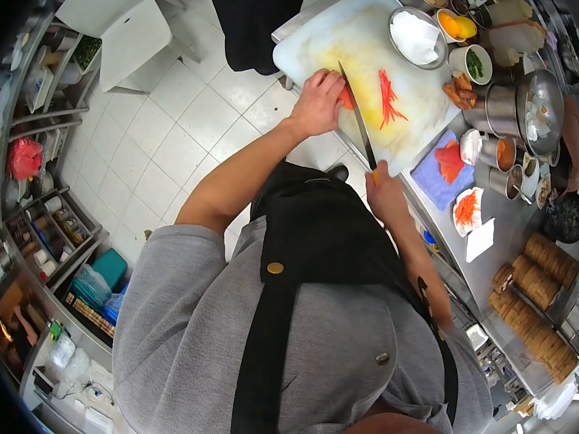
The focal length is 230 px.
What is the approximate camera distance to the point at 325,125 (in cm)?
38.4

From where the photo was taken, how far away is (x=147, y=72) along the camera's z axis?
84.2cm

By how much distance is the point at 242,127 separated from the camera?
1.174 metres

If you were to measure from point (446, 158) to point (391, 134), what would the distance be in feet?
0.592

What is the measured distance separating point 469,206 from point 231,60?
95.0cm

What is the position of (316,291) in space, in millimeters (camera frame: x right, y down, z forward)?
(23, 68, 197)

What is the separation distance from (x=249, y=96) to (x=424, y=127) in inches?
39.27

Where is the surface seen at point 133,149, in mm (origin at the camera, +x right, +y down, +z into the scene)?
(-1057, -439, 1187)

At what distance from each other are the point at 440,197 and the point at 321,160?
0.850m

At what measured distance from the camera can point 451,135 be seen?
44.1 cm

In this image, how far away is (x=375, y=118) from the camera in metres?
0.424

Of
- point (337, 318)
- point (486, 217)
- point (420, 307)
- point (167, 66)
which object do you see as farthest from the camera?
point (167, 66)

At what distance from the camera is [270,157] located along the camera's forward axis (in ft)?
1.153

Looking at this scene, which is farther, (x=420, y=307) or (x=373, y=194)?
(x=373, y=194)

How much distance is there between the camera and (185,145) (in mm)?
1194

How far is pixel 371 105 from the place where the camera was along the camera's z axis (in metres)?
0.413

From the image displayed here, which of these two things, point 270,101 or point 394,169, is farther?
point 270,101

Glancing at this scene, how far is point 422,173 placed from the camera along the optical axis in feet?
1.606

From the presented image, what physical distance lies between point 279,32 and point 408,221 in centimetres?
46.6

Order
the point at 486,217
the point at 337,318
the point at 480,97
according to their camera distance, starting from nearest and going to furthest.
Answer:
1. the point at 337,318
2. the point at 480,97
3. the point at 486,217

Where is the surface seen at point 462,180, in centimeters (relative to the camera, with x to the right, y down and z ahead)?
(48.8, -10.3, 49.3)

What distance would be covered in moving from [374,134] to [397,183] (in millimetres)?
134
